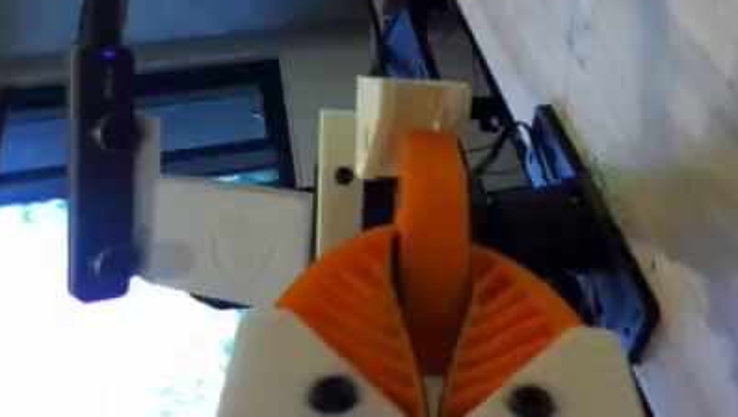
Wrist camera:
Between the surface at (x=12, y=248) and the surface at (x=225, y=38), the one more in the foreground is the surface at (x=12, y=248).
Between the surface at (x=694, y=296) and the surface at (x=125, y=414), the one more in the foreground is the surface at (x=694, y=296).
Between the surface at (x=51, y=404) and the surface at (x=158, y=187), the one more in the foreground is the surface at (x=158, y=187).
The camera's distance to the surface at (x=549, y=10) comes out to 0.50 m.
